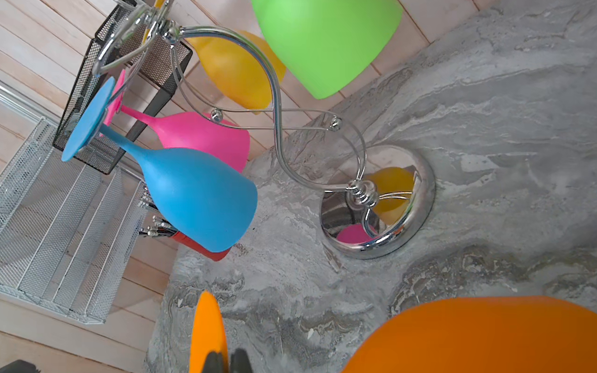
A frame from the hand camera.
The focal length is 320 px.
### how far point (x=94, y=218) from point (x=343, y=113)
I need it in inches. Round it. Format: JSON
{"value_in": 22}

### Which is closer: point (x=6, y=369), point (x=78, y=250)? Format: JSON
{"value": "point (x=6, y=369)"}

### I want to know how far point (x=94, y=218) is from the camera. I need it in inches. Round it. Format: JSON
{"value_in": 25}

